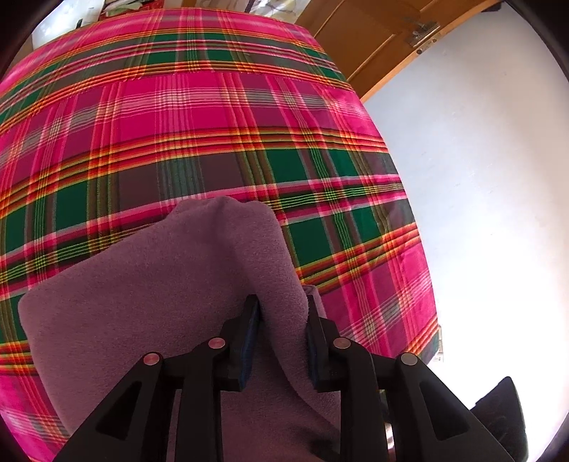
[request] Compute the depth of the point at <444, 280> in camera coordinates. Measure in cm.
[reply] Approximately 90.2cm
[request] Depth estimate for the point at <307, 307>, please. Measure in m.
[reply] Approximately 0.104m
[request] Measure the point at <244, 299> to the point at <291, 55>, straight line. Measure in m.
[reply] Approximately 0.380m
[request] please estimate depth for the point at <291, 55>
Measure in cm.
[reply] Approximately 26.7cm
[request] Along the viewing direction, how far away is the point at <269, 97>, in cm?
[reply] Approximately 21.6cm
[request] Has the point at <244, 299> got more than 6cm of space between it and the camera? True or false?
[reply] True
